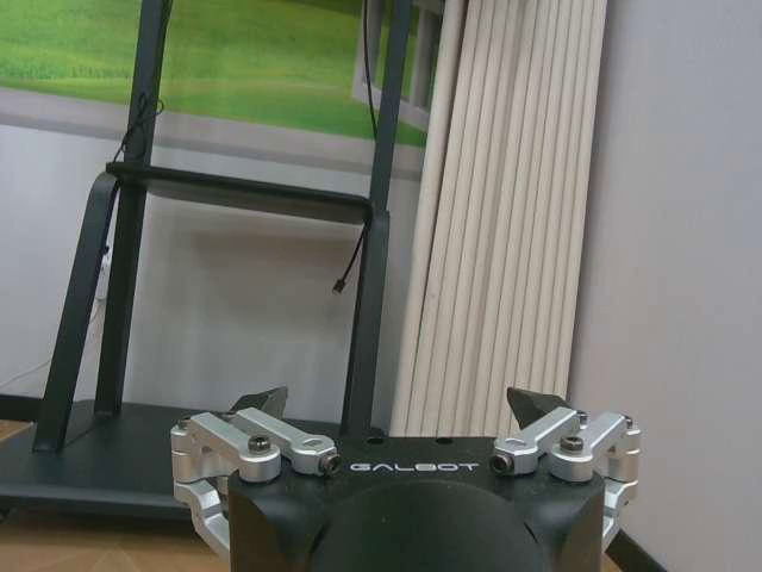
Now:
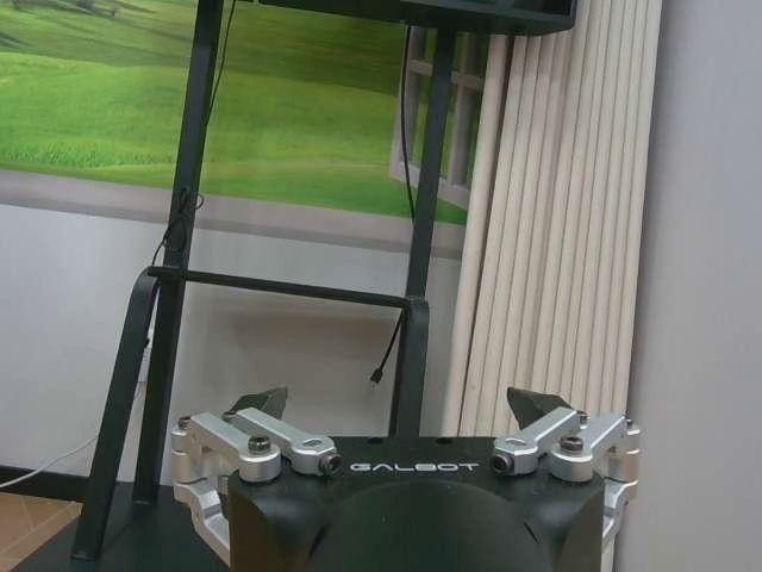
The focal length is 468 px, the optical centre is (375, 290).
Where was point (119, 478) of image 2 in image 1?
[77, 398]
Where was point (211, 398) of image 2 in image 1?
[173, 318]
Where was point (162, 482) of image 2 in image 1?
[125, 395]
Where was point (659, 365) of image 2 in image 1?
[604, 272]
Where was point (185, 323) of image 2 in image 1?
[145, 242]
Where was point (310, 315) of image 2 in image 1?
[273, 234]
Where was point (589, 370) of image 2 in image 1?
[541, 281]
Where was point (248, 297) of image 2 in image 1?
[210, 216]
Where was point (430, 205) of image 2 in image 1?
[392, 121]
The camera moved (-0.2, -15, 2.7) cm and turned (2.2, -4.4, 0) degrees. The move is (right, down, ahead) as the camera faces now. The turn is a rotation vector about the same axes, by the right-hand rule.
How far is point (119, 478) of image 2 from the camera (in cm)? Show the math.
Match in image 1: (77, 398)
Lens distortion: small
With the camera's turn undone = (77, 398) rotated by (-2.2, 4.4, 0) degrees = (123, 412)
Shift in y = 412 - 478 = -66 px
Pixels from centre = 412 - 290 = 122 px
Depth = (focal length · move down - pixels from centre · move ahead) / shift = (468 · (-15) - 122 · 2.7) / (-66) = (-7020 - 329.4) / (-66) = -7349.4 / (-66) = 111.4 cm
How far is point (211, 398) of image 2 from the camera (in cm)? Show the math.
Match in image 1: (173, 318)
Lens distortion: small
With the camera's turn undone = (173, 318) rotated by (-2.2, 4.4, 0) degrees = (214, 335)
Shift in y = 335 - 398 = -63 px
Pixels from centre = 335 - 290 = 45 px
Depth = (focal length · move down - pixels from centre · move ahead) / shift = (468 · (-15) - 45 · 2.7) / (-63) = (-7020 - 121.5) / (-63) = -7141.5 / (-63) = 113.4 cm
